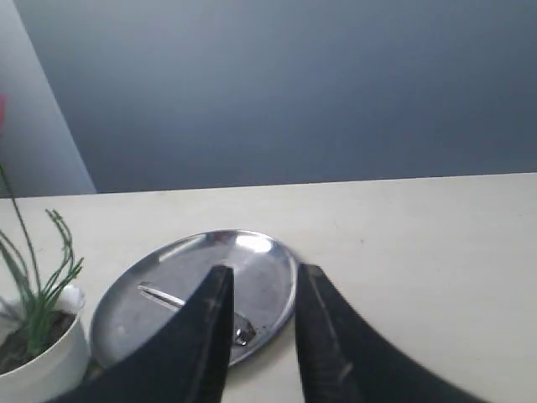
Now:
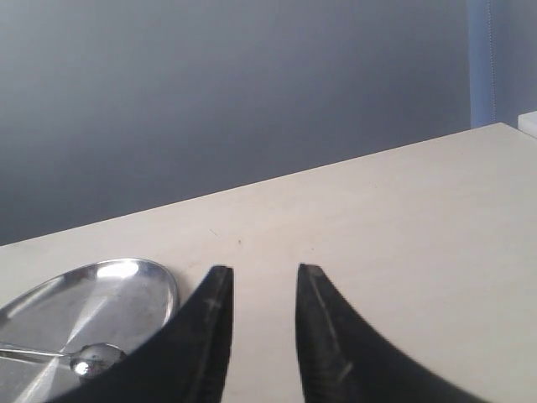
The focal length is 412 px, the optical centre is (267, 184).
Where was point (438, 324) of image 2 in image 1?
out of view
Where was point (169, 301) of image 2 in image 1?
[292, 286]
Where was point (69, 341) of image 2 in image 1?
hidden
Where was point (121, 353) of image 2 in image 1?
[247, 323]
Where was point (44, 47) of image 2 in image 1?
[206, 16]
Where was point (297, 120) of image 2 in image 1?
[437, 116]
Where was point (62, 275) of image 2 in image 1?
[204, 234]
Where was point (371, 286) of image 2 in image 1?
[497, 327]
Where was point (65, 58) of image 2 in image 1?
[223, 28]
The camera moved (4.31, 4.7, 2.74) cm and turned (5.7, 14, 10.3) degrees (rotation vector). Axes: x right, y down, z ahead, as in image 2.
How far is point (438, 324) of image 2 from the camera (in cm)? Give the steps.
In image 1: out of view, so can't triangulate
Depth by eye ≈ 35.3 cm
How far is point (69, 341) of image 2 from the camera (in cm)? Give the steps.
In image 1: hidden, so can't triangulate
Depth by eye ≈ 45.1 cm
